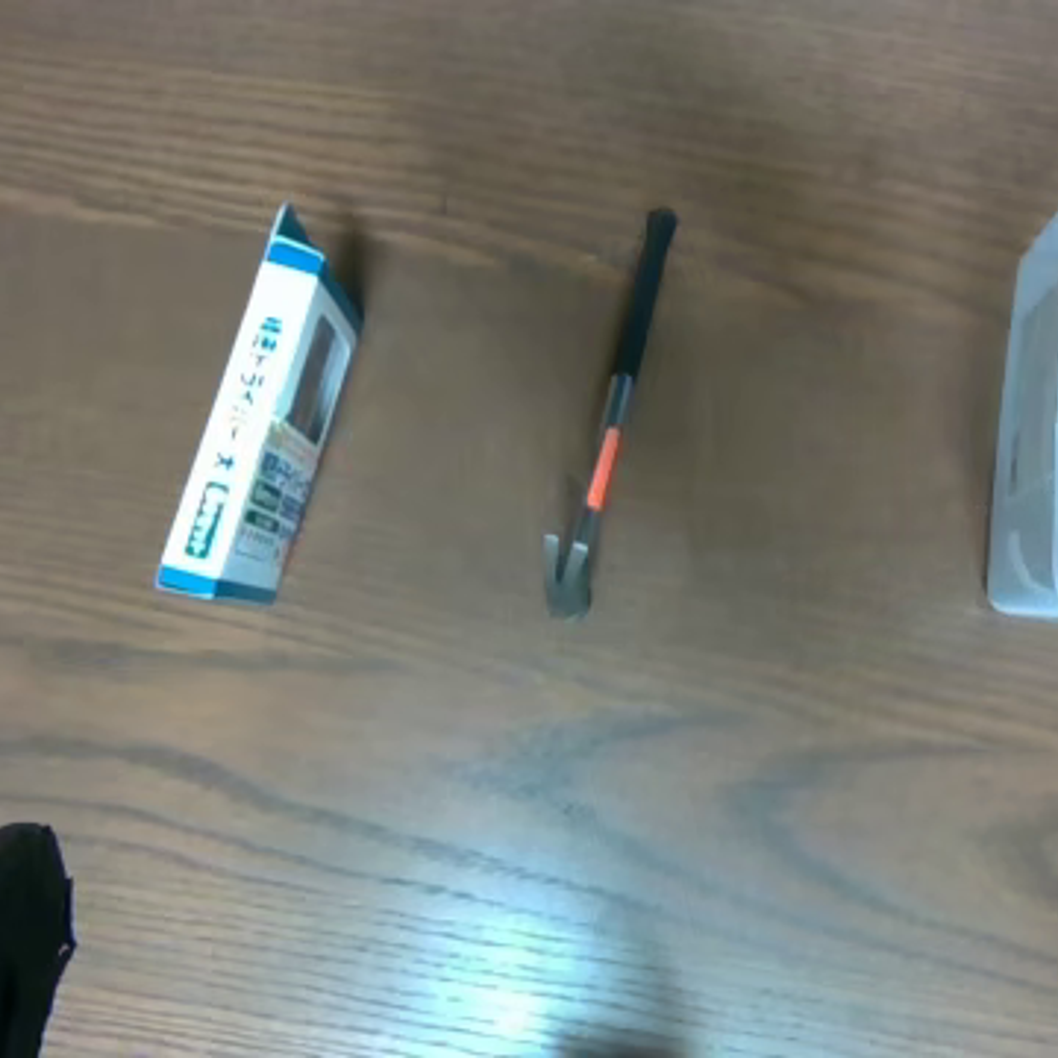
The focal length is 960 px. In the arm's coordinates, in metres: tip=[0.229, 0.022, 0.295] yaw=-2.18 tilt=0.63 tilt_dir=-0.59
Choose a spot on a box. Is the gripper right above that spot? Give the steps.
Box: at (298, 339)
Spot straight below the gripper: (602, 737)
Gap right in the image ≈ -0.112 m
Gap up in the image ≈ 0.144 m
Image right, in the arm's axes = (cos(yaw), sin(yaw)) = (cos(-2.18), sin(-2.18)) = (-0.572, -0.820)
Image up, in the arm's axes = (-sin(yaw), cos(yaw)) = (0.820, -0.572)
Move = gap right × image right + gap up × image up = -0.112 × (-0.572, -0.820) + 0.144 × (0.820, -0.572) = (0.182, 0.009) m
Goal = tip + move = (0.229, 0.022) + (0.182, 0.009) = (0.411, 0.031) m
Distance to move = √(0.182² + 0.009²) = 0.182 m
Lined up (within 0.02 m)? 0.182 ≥ 0.02, so no
